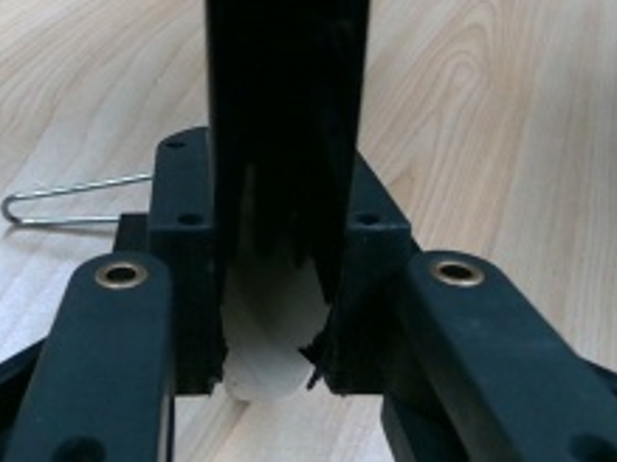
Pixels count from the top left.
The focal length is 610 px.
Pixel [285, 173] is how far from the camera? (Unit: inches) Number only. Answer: 3
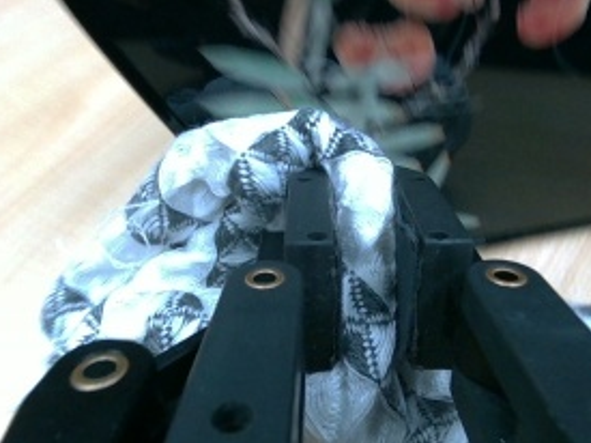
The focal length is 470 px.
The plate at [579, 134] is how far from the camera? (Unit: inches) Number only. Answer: 4
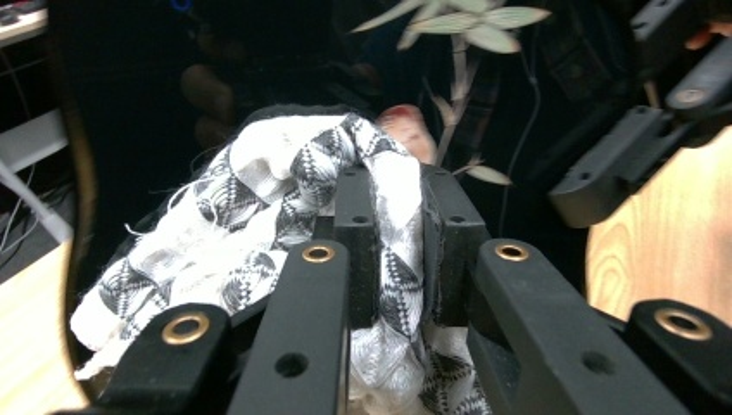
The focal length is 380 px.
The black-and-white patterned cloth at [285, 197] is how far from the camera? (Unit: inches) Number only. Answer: 4
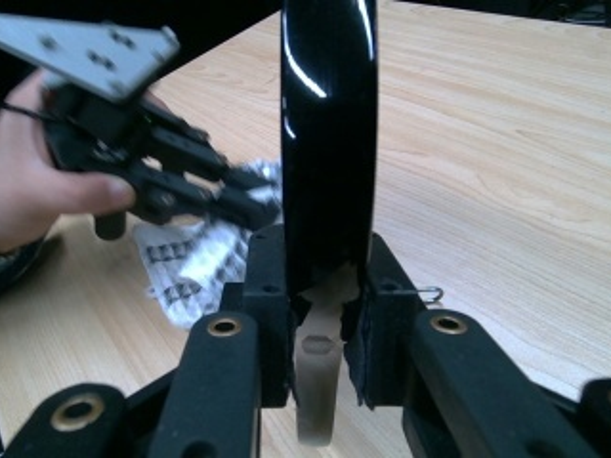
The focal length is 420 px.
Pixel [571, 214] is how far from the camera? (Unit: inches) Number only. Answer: 11
